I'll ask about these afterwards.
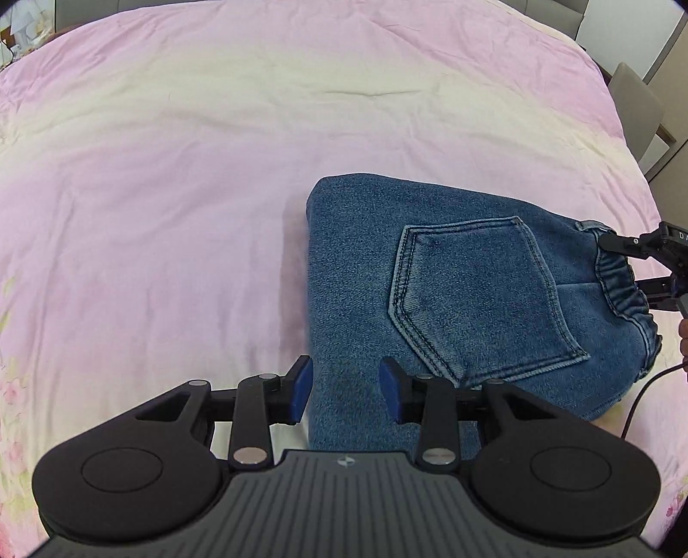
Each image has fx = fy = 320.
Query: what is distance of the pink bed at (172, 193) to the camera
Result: 254 mm.
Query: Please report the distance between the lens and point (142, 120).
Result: 280 mm.
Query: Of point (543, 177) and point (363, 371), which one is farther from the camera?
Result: Point (543, 177).
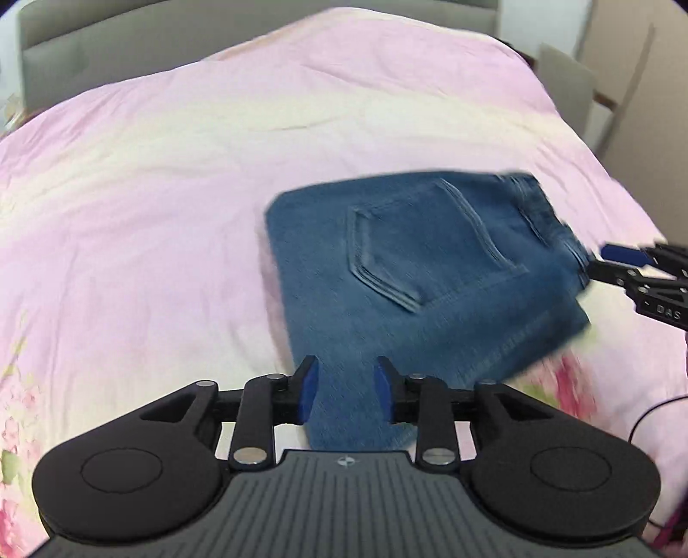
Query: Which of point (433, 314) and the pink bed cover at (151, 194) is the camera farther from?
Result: The pink bed cover at (151, 194).
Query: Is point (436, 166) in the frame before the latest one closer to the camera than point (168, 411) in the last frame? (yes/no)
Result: No.
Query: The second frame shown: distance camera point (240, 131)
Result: 433 mm.
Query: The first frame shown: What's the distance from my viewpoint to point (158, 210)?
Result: 244 mm.
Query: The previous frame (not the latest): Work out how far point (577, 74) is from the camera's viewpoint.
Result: 561 mm.
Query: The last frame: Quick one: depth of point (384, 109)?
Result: 522 mm.
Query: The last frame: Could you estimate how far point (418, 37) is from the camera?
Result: 689 mm.
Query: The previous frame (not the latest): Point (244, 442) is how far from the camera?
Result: 64 mm.
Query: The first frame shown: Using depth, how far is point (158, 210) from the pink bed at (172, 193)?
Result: 23 mm.
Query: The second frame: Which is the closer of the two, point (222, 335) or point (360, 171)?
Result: Point (222, 335).
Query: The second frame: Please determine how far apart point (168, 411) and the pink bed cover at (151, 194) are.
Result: 371 mm.
